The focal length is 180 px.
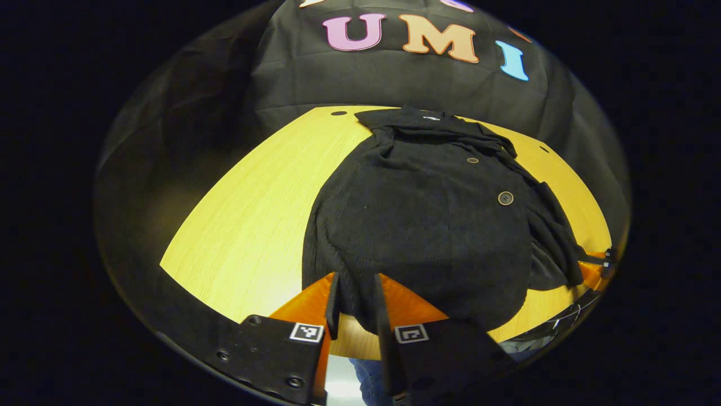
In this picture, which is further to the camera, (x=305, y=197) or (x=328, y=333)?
(x=305, y=197)

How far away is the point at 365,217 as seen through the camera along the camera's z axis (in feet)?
0.605

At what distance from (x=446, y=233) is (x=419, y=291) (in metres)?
0.071

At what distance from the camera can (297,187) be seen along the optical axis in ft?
0.736

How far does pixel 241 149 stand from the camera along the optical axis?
66.1 cm

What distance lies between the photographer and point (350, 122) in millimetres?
415

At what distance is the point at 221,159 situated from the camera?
520mm

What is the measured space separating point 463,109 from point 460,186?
668 millimetres

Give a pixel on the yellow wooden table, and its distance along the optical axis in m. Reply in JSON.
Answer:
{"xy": [248, 220], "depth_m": 0.185}

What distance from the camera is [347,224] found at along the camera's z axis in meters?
0.179

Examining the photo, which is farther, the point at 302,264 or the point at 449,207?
the point at 449,207

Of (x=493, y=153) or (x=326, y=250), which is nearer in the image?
(x=326, y=250)

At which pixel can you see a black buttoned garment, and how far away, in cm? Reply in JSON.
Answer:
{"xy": [428, 225], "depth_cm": 17.1}

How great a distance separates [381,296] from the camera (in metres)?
0.101

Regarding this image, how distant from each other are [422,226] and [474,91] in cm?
78.0

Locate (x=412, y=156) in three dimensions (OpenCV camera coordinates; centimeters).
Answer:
(8.1, -8.7, 26.2)

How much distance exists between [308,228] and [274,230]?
4.2 cm

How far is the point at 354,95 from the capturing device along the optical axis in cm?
67.2

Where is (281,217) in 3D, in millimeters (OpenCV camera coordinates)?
(-89, 16, 188)
